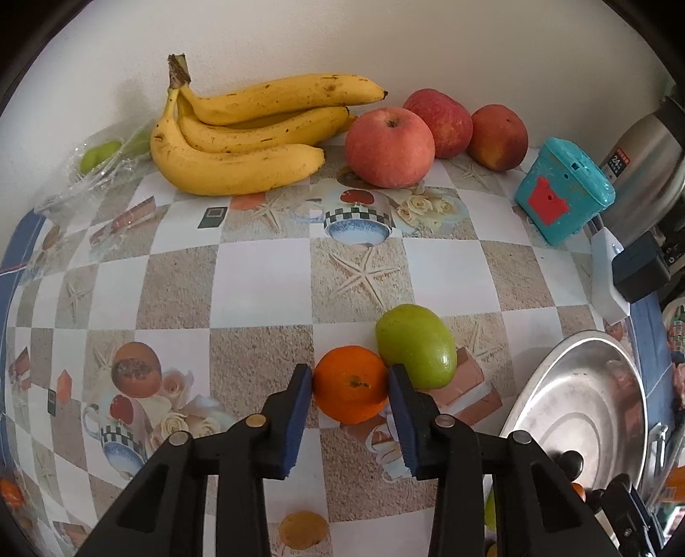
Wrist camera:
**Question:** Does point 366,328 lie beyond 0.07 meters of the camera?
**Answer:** yes

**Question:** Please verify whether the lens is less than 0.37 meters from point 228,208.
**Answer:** yes

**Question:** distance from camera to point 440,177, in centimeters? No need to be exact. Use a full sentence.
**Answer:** The camera is separated from point 440,177 by 23 centimeters.

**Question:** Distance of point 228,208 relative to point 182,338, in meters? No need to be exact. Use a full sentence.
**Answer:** The straight-line distance between point 182,338 and point 228,208 is 0.11 meters.

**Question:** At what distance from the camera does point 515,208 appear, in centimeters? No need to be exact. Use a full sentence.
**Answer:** Point 515,208 lies at roughly 22 centimeters from the camera.

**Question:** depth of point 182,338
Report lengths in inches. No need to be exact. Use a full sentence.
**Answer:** The camera is separated from point 182,338 by 6 inches.

